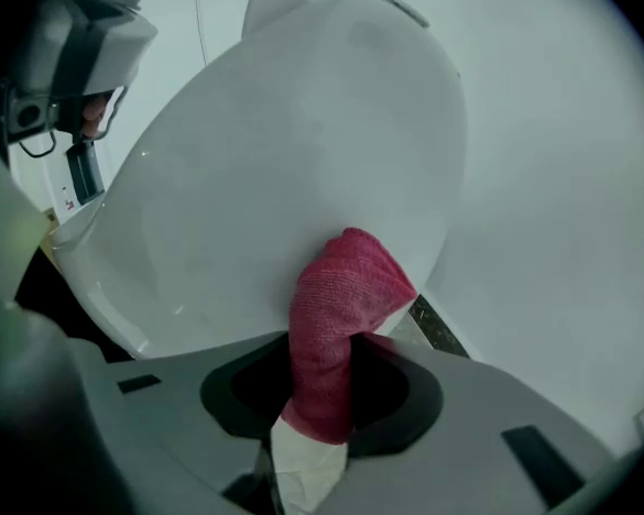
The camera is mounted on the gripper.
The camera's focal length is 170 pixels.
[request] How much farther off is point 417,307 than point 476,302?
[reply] The camera's distance to point 417,307 is greater than its distance to point 476,302 by 169 mm.
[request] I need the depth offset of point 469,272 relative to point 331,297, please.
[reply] The difference in camera distance, point 469,272 minus point 331,297, is 209 mm.
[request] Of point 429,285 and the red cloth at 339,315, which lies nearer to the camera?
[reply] Of point 429,285 and the red cloth at 339,315, the one in front from the camera's view is the red cloth at 339,315.
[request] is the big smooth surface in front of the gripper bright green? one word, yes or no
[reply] no
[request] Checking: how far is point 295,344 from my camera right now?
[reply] As far as I can tell, point 295,344 is 78 mm from the camera.
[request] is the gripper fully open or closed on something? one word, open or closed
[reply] closed
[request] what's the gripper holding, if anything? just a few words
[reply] a pinkish-red cloth
